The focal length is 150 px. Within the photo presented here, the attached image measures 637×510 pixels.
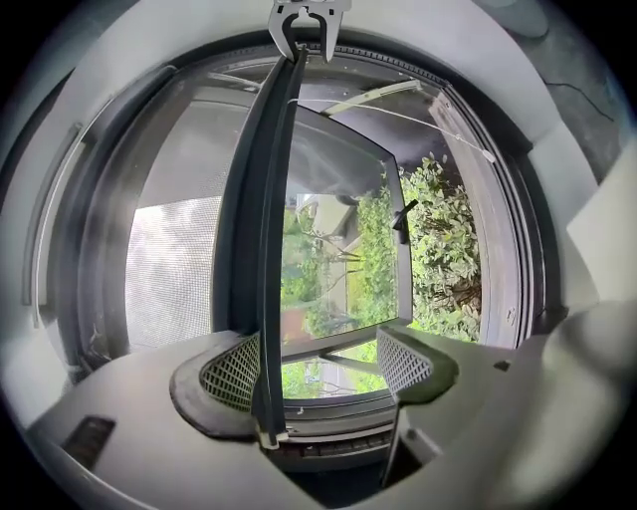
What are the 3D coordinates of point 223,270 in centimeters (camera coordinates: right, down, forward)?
(-7.5, 1.2, 10.5)

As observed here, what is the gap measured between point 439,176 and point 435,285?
1.344 feet

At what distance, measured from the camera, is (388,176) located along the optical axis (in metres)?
0.54

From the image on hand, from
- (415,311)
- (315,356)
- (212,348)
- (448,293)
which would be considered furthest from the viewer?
(415,311)

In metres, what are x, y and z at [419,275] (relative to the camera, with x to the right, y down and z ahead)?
(0.404, 0.084, 0.545)

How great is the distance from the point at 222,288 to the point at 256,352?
0.182ft

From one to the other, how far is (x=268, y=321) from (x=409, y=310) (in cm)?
50.0

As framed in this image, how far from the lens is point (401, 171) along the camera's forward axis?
632 millimetres

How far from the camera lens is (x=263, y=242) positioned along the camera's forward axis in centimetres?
11.4

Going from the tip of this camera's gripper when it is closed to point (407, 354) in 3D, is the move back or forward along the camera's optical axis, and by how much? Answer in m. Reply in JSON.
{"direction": "back", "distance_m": 0.042}

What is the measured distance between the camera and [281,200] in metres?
0.12

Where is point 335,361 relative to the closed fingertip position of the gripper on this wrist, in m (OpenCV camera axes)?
(0.024, 0.158, 0.153)

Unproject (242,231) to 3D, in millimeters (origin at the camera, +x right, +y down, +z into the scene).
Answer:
(-62, -18, 112)

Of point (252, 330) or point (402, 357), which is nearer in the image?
point (402, 357)

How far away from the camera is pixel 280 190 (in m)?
0.12

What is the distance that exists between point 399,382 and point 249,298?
0.12 metres

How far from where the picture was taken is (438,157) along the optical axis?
1.421 feet

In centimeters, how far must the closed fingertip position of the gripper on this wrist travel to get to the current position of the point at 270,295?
5.2

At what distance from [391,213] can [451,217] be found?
0.21 meters

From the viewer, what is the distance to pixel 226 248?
0.11 metres

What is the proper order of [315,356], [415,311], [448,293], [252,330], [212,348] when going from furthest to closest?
[415,311], [448,293], [315,356], [252,330], [212,348]

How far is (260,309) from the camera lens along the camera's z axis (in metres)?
0.11

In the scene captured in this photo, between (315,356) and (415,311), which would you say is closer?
(315,356)

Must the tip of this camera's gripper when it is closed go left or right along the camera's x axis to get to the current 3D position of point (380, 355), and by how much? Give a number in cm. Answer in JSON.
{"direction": "right", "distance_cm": 3.9}

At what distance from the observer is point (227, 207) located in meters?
0.11

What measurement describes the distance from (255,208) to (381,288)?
18.06 inches

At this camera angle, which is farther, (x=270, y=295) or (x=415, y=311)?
(x=415, y=311)
